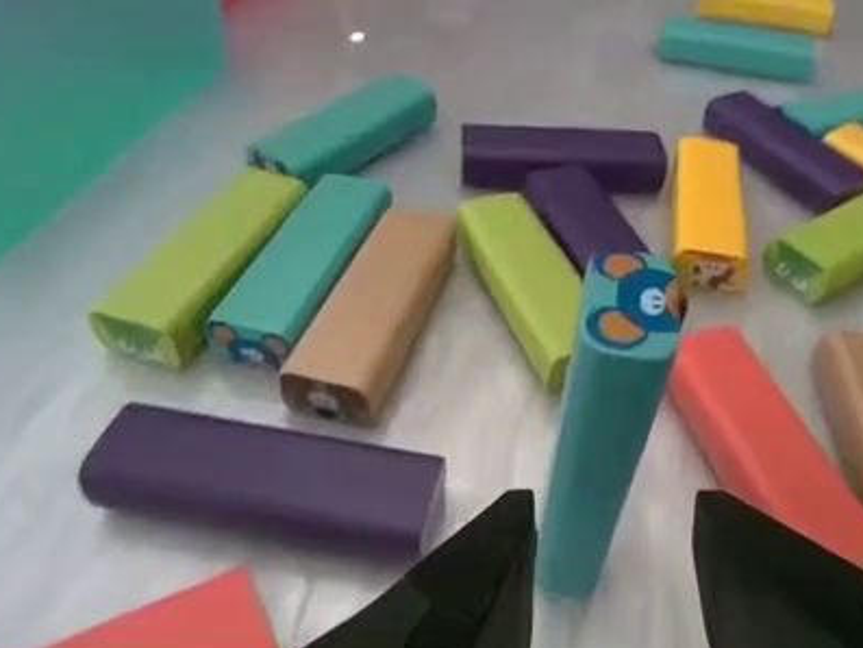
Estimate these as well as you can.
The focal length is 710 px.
Does a push to the right in the image carry the teal block near (605,435) away from or toward the green block near (179,275)?
A: toward B: away from
B: away from
Cutting the photo along a vertical line between the red block near (168,620) and the brown block near (364,316), which half, right or left, would the red block near (168,620) end up in?
A: right B: left
B: left
Would the camera flash's light be stronger by the time it reached the green block near (179,275) than at the red block near (168,620)?
A: yes B: no
B: no
Suppose I flip the picture like a mirror. Where does the green block near (179,275) land relative to the teal block near (605,435): left or right?
A: right B: left
A: right
Suppose the red block near (168,620) were placed in the green block near (179,275)'s spot. Would it appear larger in the camera image than it does now?
A: no B: yes
A: no
Would shoving the purple block near (266,479) leftward bring it closer to the middle of the picture?
A: no B: yes
A: no
